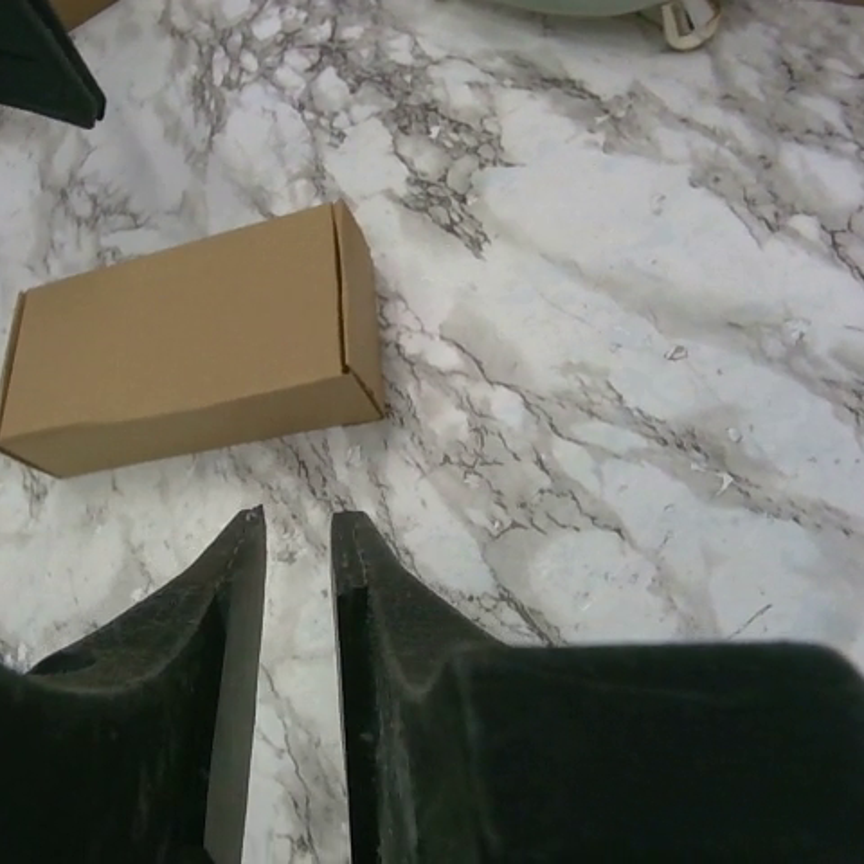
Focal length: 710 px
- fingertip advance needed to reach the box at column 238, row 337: 6in
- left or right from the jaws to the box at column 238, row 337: Left
